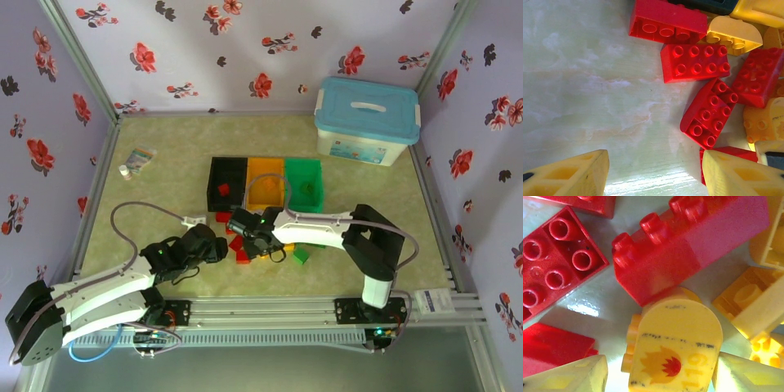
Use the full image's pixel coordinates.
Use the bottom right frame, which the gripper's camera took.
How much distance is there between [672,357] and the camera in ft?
0.267

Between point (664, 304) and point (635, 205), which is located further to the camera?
point (635, 205)

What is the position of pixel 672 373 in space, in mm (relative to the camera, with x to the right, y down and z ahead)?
(9, 36, 83)

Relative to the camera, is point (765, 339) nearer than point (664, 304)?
No

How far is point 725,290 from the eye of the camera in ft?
0.345

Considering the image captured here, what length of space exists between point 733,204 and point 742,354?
0.308 feet

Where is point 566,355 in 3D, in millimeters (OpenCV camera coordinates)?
(-45, 32, 95)

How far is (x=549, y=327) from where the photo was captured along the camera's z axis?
4.39 inches

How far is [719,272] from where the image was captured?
0.105m

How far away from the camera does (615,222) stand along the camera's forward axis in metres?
0.099

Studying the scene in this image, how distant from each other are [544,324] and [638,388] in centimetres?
7.3

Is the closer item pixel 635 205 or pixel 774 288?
pixel 774 288

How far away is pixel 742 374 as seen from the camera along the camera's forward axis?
6.6 cm

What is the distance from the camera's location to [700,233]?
6.8cm

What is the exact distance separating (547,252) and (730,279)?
98 mm

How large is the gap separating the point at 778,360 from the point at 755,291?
3.9cm

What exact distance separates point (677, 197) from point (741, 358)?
74mm

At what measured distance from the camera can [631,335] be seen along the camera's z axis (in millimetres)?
86

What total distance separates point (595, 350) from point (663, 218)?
0.087 m

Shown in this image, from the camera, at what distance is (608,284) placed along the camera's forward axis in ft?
0.350

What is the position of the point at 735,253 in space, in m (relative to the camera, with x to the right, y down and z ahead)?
(0.047, -0.023, 0.102)
